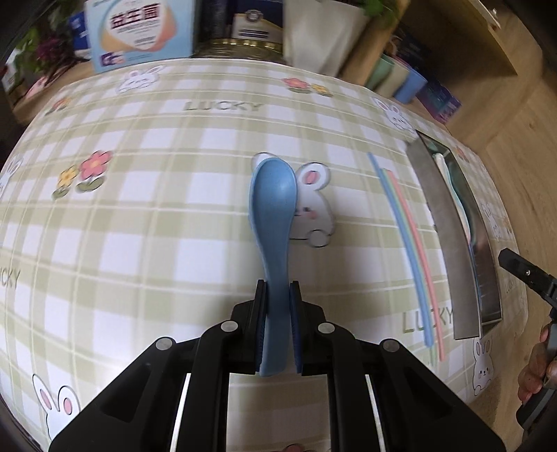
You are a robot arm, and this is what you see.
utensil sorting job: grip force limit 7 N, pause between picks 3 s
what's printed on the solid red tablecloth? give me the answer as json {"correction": "the tablecloth isn't solid red, it's a pale green and white check", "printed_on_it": ["rabbits", "flowers", "lettering"]}
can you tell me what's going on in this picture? a black gripper is at a table with a checked, rabbit-print cover, with a blue spoon-like utensil between its jaws and a few slim sticks and a narrow grey tray off to the right.
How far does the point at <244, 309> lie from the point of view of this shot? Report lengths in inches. Roughly 3.7 inches from the viewpoint.
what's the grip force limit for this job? the grip force limit is 7 N.
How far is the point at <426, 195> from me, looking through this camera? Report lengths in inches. 9.1 inches, roughly.
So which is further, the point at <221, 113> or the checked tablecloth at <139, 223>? The point at <221, 113> is the farther one.
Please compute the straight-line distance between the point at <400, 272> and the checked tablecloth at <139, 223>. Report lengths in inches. Straight line: 9.1 inches.
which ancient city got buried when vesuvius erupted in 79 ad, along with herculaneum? pompeii
